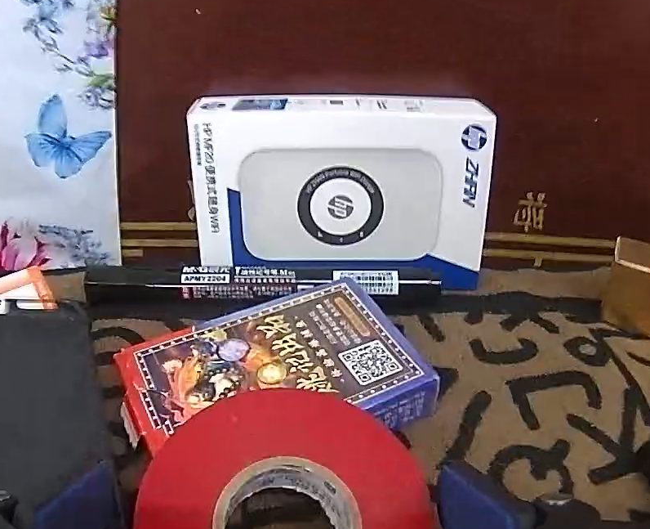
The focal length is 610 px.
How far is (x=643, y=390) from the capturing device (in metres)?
0.201

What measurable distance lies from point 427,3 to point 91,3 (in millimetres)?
134

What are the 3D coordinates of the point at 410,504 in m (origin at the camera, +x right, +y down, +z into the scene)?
(0.021, 0.056, 0.136)

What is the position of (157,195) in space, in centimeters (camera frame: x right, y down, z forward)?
(-7.4, -3.1, 26.0)

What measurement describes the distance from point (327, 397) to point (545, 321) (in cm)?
11.9

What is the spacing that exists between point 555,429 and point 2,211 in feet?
0.831

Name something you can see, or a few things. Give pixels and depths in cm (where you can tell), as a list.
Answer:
- large red tape roll (283,503)
- white router box (340,192): 23.1 cm
- blue card box (275,364): 18.9 cm
- black marker (263,280): 23.3 cm

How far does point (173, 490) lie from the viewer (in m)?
0.133

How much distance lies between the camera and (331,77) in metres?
0.240

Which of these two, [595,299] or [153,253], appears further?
[153,253]

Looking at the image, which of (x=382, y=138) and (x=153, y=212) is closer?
(x=382, y=138)

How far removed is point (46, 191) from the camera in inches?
10.01

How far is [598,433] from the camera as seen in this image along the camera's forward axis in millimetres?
185

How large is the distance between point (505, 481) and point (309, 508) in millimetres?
60

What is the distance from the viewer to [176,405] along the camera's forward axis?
174mm

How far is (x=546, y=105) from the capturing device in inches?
9.78

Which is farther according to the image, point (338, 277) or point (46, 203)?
point (46, 203)

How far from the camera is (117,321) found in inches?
8.84
